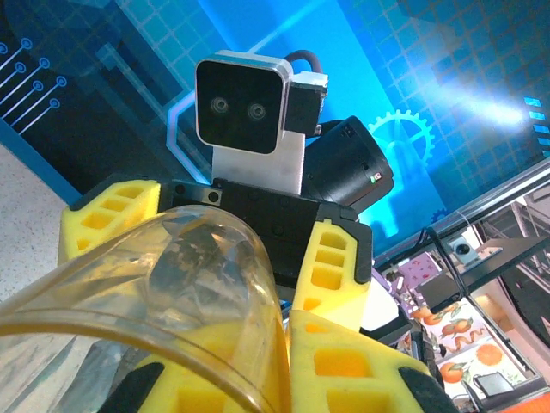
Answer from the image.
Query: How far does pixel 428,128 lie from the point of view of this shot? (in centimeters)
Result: 64.8 cm
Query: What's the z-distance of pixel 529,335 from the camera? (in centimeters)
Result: 455.4 cm
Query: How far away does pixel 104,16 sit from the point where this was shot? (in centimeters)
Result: 54.8 cm
